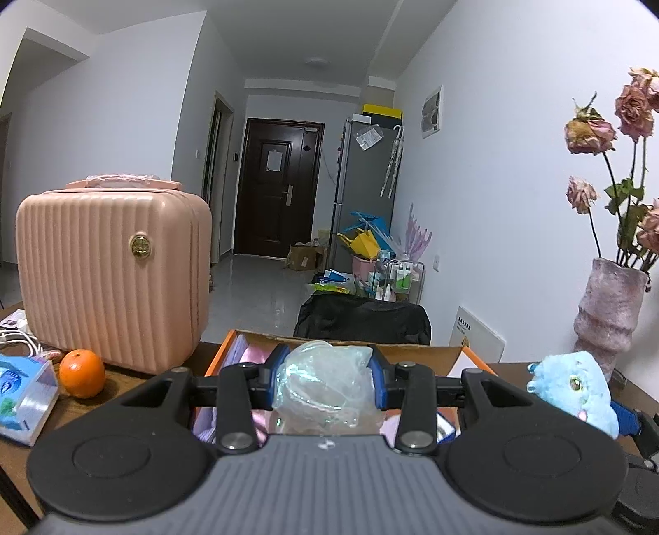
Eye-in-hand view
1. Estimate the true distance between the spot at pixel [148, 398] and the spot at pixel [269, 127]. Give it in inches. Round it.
roughly 188 in
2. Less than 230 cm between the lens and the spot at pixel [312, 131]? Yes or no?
No.
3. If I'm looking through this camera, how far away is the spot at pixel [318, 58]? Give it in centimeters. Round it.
The spot at pixel [318, 58] sits about 302 cm away.
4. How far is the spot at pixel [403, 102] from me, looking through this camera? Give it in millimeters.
2719 mm, roughly.
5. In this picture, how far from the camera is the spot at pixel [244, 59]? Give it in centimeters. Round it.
It's 309 cm away.
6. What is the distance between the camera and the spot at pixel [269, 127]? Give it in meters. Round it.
Depth: 4.20 m.
